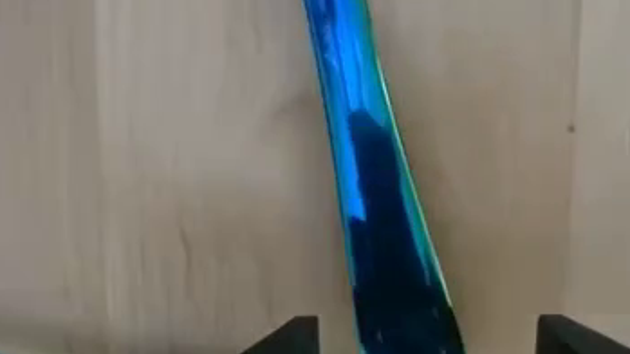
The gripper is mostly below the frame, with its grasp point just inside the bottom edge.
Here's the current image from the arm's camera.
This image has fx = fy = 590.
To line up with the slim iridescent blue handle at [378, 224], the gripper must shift left.
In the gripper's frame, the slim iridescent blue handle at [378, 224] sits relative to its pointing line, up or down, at 2 cm up.
